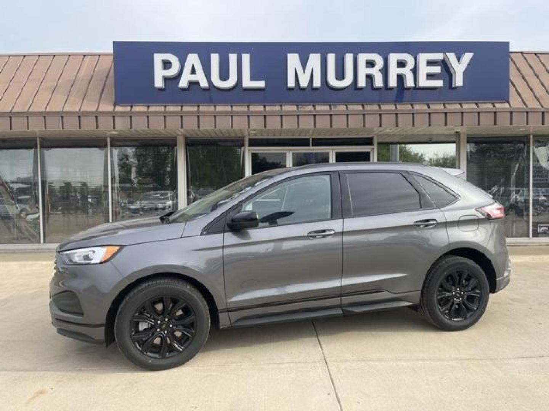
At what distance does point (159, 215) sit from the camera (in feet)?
16.1

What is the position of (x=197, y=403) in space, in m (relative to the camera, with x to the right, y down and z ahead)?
(-0.56, 1.46, 3.17)

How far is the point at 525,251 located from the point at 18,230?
10684 mm

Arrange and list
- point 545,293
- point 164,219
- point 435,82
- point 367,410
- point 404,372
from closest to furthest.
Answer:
point 367,410 → point 404,372 → point 164,219 → point 545,293 → point 435,82

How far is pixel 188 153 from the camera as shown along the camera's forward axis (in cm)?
942

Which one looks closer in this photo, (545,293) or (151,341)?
(151,341)

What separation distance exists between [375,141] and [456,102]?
5.97ft

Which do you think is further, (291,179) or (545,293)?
(545,293)

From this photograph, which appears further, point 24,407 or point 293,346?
point 293,346

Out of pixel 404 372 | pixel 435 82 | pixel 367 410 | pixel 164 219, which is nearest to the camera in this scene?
pixel 367 410

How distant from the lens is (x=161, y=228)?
3781 mm

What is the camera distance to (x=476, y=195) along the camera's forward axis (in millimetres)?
4613

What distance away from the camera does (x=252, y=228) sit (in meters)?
3.84

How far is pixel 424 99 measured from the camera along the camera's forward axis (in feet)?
27.7

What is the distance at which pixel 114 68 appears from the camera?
829cm

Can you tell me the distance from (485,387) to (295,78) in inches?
253

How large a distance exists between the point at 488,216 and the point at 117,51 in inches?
281

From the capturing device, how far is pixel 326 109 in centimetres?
808

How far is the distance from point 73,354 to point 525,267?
7.23 m

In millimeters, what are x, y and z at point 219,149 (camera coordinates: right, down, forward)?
(-1202, -1236, 9477)

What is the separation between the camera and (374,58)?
27.6ft

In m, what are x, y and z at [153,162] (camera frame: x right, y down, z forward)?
(-2.63, -0.93, 9.38)

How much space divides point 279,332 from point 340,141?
5.90 meters
